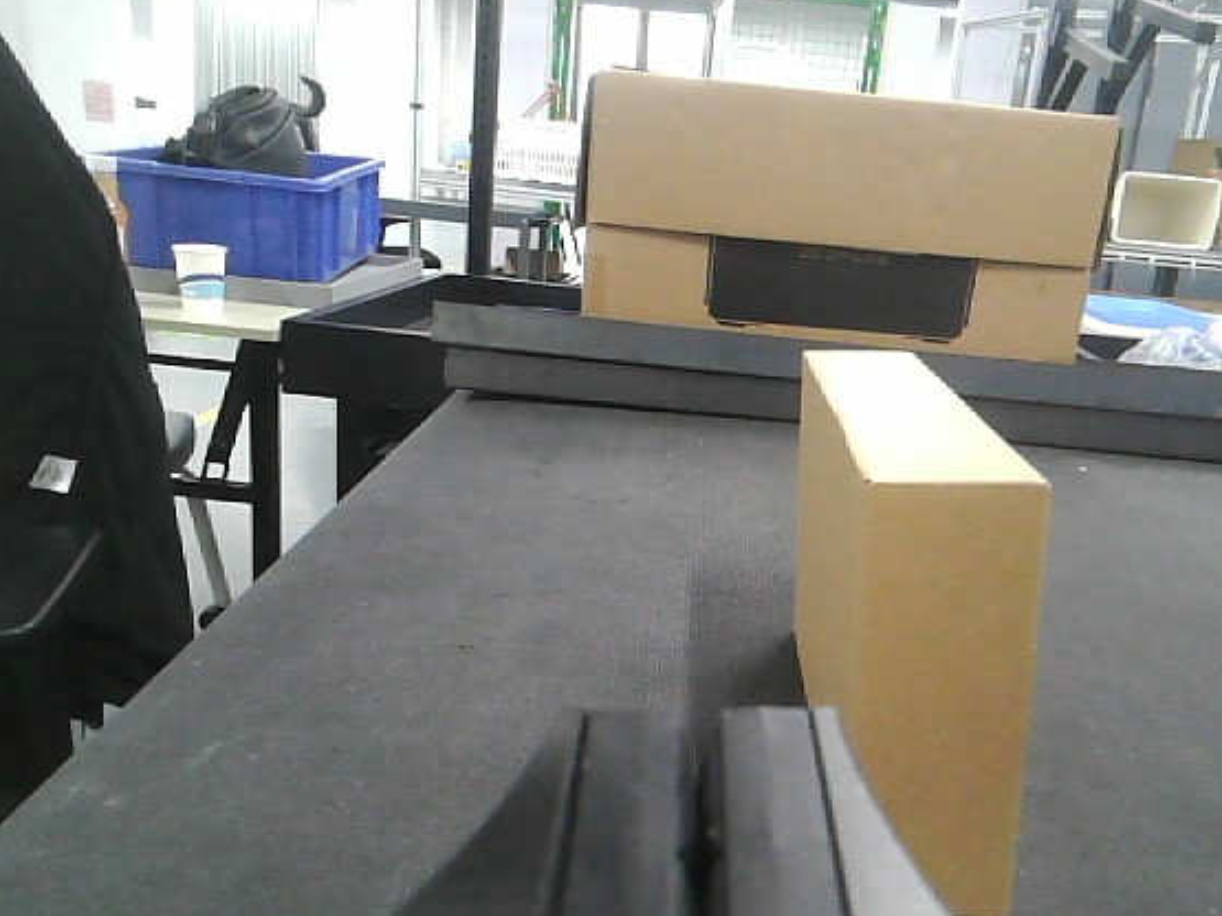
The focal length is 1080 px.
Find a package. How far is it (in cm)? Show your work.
Position in the image: (749, 208)
Edges: (584, 192), (1099, 241)
Apparent size = √((1099 − 584)² + (241 − 192)²) = 517 px
Physical size ≈ 46.2 cm
Distance = focal length × physical size / apparent size = 1080 × 46.2 / 517 = 96.5 cm
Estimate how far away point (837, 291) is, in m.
0.99
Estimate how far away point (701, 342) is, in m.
0.97
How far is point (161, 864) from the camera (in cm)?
36.2
